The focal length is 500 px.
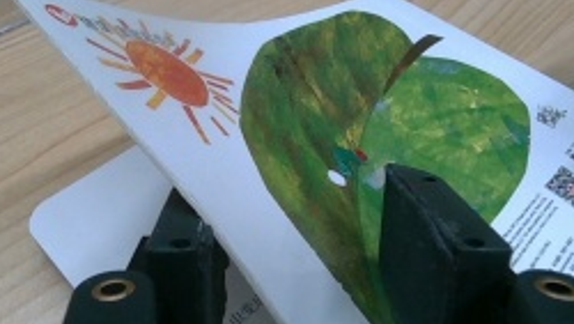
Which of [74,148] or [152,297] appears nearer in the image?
[152,297]

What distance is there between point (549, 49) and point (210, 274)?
8.75 inches

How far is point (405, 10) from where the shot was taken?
220 mm

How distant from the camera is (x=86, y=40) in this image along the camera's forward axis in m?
0.101

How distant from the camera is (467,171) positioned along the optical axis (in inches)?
6.75

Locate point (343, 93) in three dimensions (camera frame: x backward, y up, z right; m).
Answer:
(-0.166, 0.022, 0.018)

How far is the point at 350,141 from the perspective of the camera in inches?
5.75

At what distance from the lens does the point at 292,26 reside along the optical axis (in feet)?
0.614

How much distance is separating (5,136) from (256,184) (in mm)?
124

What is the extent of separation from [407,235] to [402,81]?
0.337ft

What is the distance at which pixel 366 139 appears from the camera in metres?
0.152

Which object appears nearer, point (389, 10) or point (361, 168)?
point (361, 168)

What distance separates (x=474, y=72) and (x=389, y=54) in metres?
0.035

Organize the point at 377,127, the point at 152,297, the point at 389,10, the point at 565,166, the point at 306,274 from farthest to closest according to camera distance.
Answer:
the point at 389,10 > the point at 565,166 > the point at 377,127 > the point at 306,274 > the point at 152,297

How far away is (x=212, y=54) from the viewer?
0.488 ft

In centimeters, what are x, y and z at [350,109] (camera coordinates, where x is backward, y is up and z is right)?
(-16.1, 1.7, 2.0)

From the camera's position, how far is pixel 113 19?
120 millimetres

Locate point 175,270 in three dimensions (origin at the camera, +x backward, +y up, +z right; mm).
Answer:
(-74, -16, -17)

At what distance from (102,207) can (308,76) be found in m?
0.081

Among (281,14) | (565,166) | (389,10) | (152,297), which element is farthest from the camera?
(281,14)

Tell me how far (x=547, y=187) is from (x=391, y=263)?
0.108 meters

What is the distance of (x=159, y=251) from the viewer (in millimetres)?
74

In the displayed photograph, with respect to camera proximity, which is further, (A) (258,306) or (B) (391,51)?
(B) (391,51)
